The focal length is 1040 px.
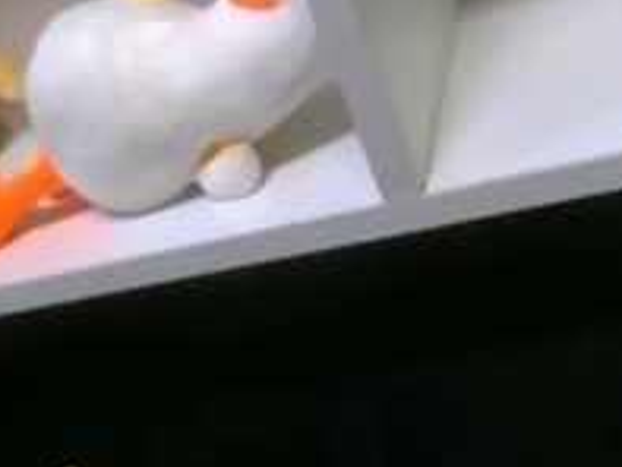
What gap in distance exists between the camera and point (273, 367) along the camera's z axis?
0.426m

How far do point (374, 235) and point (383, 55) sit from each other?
0.057 meters

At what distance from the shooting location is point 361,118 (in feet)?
1.006

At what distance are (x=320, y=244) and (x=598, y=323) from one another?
11.3cm

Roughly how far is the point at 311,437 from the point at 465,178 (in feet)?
0.402

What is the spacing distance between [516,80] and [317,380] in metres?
0.140

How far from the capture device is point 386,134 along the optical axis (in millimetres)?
310

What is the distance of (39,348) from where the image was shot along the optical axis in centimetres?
51.5

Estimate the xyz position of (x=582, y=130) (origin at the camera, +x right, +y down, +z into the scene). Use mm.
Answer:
(83, -31, 314)

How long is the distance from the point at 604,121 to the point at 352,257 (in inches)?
7.15

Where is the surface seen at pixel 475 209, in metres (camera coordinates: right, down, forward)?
(0.050, -0.007, 0.314)

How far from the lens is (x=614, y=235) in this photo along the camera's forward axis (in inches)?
16.53

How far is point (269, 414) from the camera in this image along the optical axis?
40.1 centimetres

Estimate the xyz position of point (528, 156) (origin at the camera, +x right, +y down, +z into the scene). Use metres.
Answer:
(0.066, -0.024, 0.312)

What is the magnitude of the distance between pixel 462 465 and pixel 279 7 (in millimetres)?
161

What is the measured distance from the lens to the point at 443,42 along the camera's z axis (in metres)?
0.400

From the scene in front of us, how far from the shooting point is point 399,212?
321 millimetres

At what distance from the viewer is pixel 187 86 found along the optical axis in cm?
34.1
